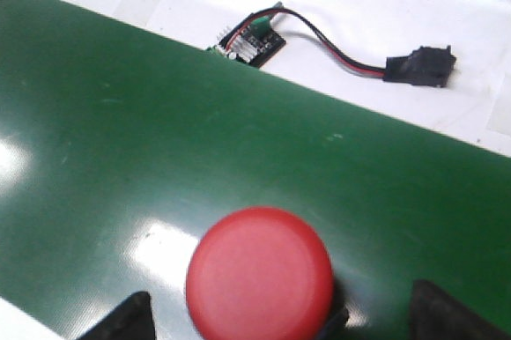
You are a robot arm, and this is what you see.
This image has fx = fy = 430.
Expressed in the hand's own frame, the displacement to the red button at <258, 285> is 7 millimetres left, 14 millimetres up and 5 millimetres back.
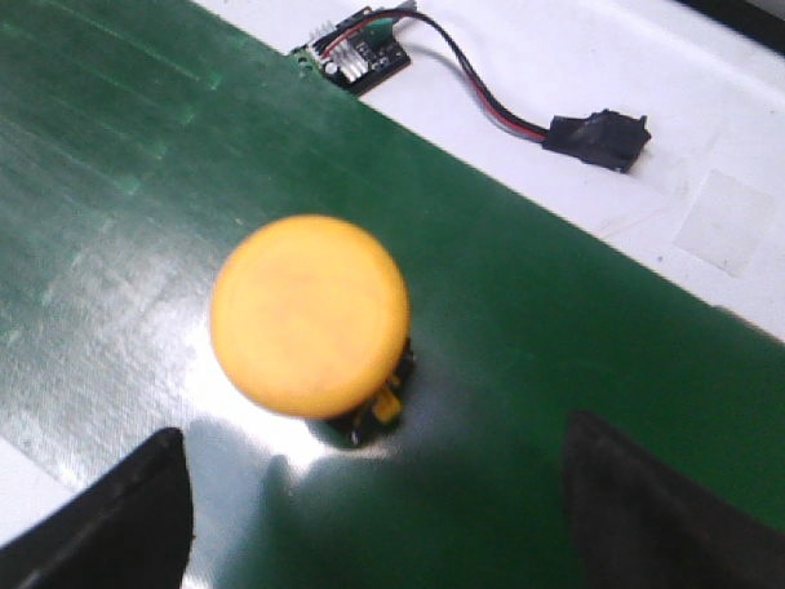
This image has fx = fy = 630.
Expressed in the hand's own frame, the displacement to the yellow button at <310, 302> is 14 millimetres left, 26 millimetres up and 18 millimetres forward.
